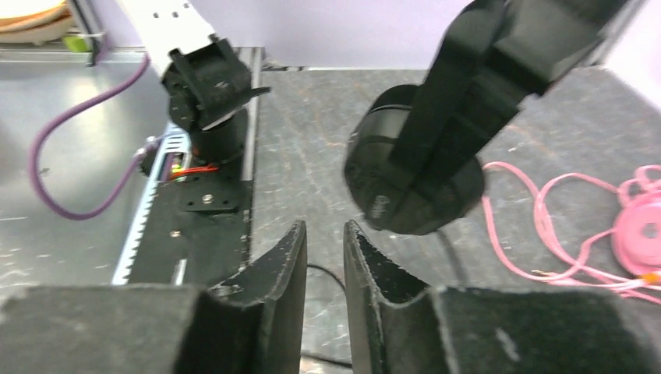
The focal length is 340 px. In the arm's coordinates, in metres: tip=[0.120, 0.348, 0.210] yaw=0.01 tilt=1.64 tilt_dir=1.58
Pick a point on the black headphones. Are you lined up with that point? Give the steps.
Black headphones: pixel (414, 174)
Going straight down, the gripper lands at: (310, 361)
Gap right in the image ≈ 0.036 m
Gap up in the image ≈ 0.011 m
Image right, in the arm's axes = (cos(yaw), sin(yaw)) = (cos(0.01), sin(0.01)) = (1.000, 0.010)
Image up, in the arm's axes = (-sin(yaw), cos(yaw)) = (-0.010, 1.000)
Move = gap right · image right + gap up · image up = 0.036 · (1.000, 0.010) + 0.011 · (-0.010, 1.000) = (0.036, 0.011) m
Goal = tip + move = (0.120, 0.348) + (0.036, 0.011) = (0.156, 0.359) m
Distance to move = √(0.036² + 0.011²) = 0.038 m
Lined up (within 0.02 m)? 0.038 ≥ 0.02, so no
